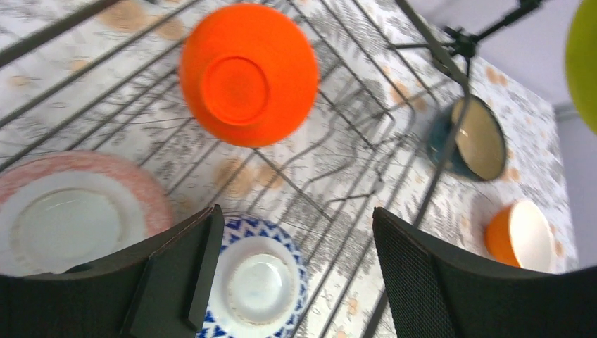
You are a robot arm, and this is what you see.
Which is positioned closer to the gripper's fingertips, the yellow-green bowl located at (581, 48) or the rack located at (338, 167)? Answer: the yellow-green bowl
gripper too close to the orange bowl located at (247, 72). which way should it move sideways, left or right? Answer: right
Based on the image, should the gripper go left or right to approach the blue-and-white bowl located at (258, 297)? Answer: left
